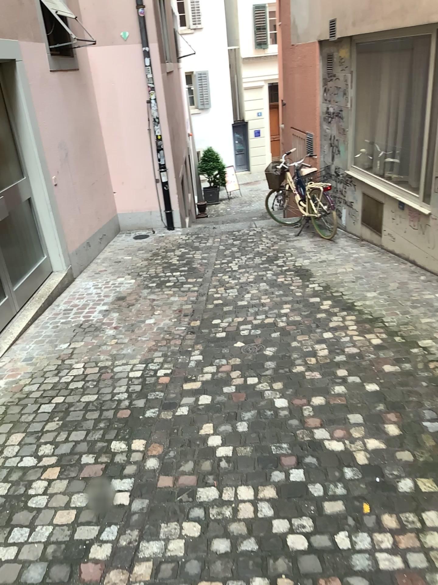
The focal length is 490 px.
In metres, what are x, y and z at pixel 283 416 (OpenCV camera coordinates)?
(0.37, 0.74, 2.79)

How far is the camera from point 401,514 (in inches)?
80.9

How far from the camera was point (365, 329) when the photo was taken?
3.76 meters

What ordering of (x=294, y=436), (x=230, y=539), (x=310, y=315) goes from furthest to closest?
(x=310, y=315) > (x=294, y=436) > (x=230, y=539)

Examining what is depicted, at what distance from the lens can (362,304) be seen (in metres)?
4.25

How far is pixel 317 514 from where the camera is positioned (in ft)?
6.84

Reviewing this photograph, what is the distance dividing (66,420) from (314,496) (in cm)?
154

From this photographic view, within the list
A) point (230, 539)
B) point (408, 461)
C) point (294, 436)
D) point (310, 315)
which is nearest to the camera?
point (230, 539)

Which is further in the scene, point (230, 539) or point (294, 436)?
point (294, 436)

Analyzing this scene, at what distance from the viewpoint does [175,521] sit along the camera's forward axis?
2.10 metres

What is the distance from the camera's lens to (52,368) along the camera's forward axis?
3.67 m

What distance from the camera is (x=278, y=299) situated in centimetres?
461

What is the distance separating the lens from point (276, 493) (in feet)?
7.26

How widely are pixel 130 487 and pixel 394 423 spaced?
142cm

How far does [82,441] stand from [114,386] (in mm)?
644

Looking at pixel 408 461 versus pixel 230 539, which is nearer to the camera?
pixel 230 539

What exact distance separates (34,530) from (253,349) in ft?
6.46

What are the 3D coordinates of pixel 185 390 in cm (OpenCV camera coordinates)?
(-22, 68, 318)

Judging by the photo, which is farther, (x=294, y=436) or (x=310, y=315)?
(x=310, y=315)

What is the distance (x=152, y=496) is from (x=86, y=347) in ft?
6.49

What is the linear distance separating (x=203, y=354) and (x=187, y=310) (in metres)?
0.97

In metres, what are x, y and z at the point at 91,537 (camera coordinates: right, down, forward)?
(-0.53, 1.05, 2.04)

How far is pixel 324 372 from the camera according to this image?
10.5ft
